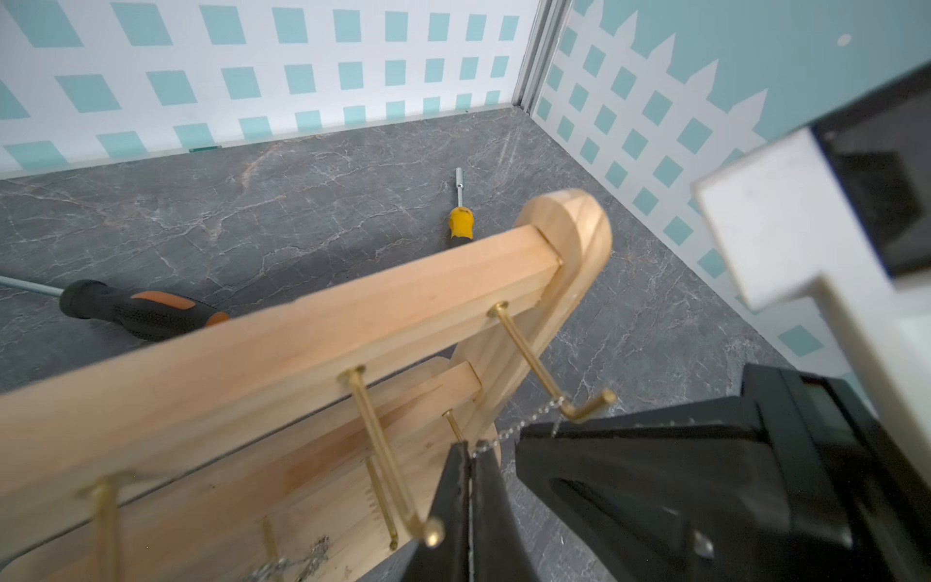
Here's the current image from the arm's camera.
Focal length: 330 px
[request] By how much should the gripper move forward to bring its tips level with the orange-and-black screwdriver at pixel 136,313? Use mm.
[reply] 115 mm
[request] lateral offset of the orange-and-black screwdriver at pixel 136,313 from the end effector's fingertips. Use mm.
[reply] left by 213 mm
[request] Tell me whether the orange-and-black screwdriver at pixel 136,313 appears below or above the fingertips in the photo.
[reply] above
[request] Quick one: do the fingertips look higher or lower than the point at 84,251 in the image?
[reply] lower
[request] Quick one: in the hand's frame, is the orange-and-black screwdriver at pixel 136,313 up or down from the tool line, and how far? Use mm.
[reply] down by 22 mm
